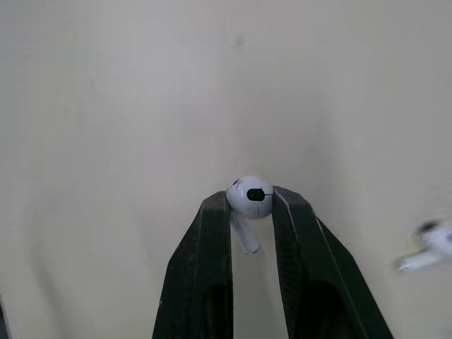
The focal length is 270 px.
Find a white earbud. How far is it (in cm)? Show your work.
Location: (435, 234)
Edges: (424, 225), (424, 268)
Size in pixels = 268 − 225 = 43 px
Physical size ≈ 2.3 cm
Depth = focal length × physical size / size in pixels = 270 × 2.3 / 43 = 14.4 cm
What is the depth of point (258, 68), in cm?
14.2
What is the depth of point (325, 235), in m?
0.070
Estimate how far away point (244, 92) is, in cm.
14.1
